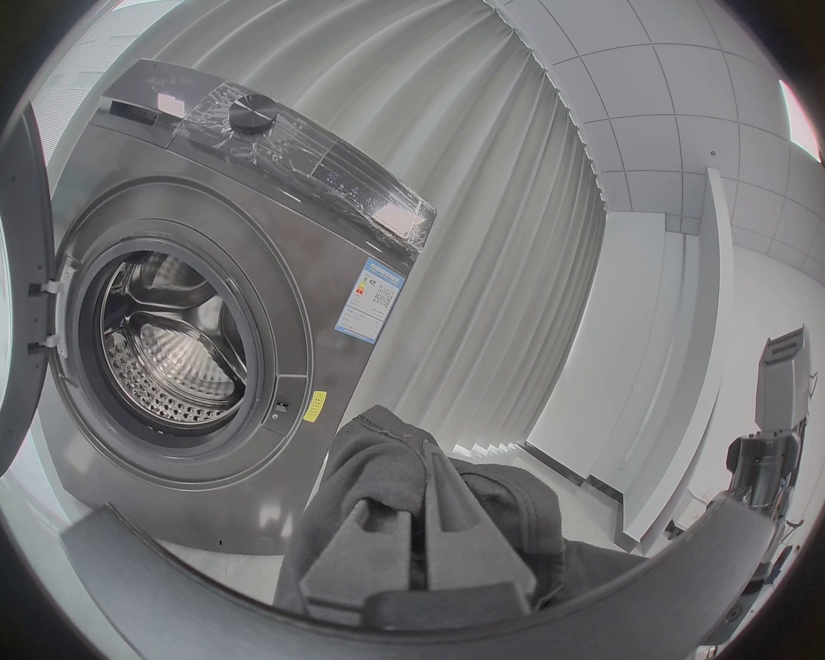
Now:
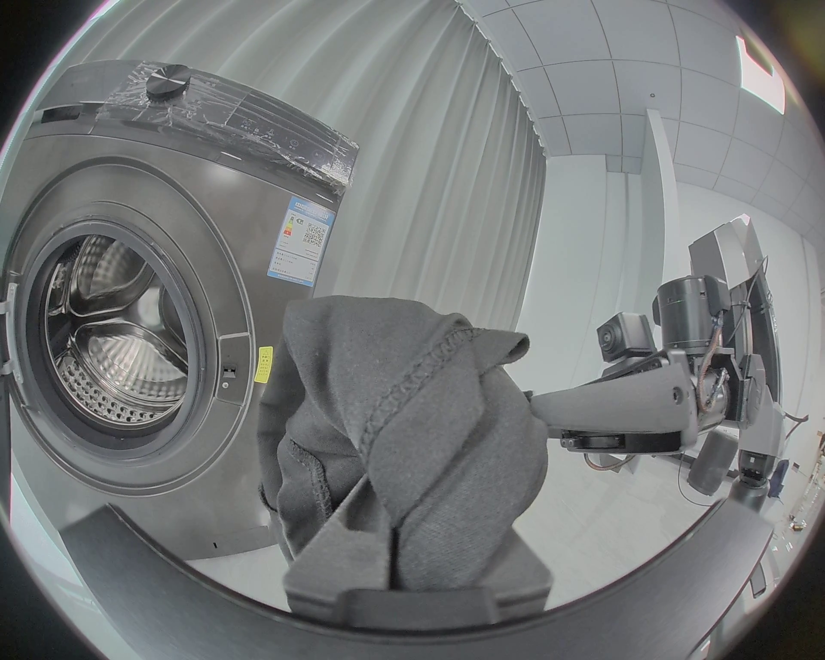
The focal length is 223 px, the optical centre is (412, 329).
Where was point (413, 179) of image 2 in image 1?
[476, 229]
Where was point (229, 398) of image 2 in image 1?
[275, 428]
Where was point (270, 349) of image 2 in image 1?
[323, 395]
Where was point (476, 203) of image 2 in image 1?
[534, 257]
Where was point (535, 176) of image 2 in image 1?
[594, 232]
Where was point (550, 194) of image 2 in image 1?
[607, 251]
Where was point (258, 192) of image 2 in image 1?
[337, 249]
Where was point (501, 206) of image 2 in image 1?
[558, 261]
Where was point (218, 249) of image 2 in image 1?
[291, 296]
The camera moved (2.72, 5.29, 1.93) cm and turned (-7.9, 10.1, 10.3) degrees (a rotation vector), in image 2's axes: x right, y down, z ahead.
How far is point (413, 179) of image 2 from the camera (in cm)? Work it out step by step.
Same point in image 1: (476, 229)
Lens distortion: too large to triangulate
Depth by eye ≈ 86.9 cm
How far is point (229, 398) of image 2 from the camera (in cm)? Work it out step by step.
Same point in image 1: (275, 428)
Lens distortion: too large to triangulate
Depth by eye ≈ 25.1 cm
